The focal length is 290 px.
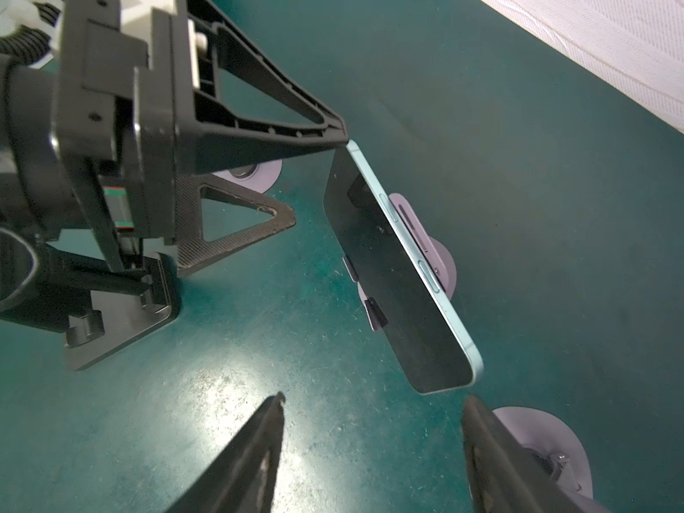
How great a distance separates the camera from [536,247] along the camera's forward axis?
0.23m

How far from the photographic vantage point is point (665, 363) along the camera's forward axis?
7.53 inches

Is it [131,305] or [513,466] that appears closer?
[513,466]

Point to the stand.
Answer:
[440, 262]

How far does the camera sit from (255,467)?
72 mm

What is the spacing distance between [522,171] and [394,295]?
18.5cm

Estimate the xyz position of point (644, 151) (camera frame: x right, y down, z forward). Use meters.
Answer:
(0.272, -0.089, 0.229)

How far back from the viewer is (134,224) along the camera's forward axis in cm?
11.8

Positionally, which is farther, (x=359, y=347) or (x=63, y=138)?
(x=359, y=347)

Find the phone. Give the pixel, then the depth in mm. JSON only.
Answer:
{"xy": [390, 275], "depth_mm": 168}

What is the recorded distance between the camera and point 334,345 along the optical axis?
0.26m

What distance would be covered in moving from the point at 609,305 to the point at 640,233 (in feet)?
0.22

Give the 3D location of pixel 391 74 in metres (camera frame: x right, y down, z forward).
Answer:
(0.057, -0.191, 0.313)

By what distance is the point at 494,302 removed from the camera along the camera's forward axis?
231 millimetres

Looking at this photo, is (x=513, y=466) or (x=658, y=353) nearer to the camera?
(x=513, y=466)

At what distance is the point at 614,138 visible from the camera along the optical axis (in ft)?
0.78

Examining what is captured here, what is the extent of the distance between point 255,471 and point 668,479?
28.0cm

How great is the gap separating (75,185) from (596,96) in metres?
0.38

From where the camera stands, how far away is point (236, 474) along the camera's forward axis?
0.212ft
